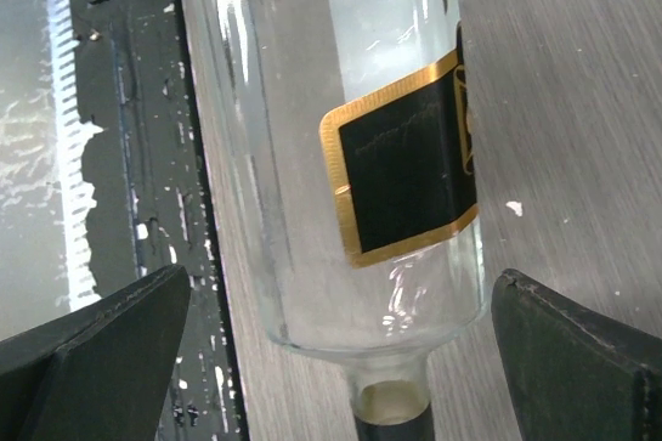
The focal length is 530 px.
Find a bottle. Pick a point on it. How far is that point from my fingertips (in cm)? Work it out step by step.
Where the fingertips would meet: pixel (335, 279), depth ≈ 14.9 cm
Bottle: pixel (321, 1), depth ≈ 11.7 cm
Forward = object depth − fingertip depth = 11.7 − 14.9 = -3.2 cm
Right of the fingertips ≈ -0.2 cm
Down from the fingertips ≈ -6.6 cm
Straight-line distance = √(forward² + right² + down²) = √((-3.2)² + (-0.2)² + (-6.6)²) = 7.3 cm
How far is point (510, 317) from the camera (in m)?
0.133
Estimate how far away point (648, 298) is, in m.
0.263
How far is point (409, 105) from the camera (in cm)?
12.0
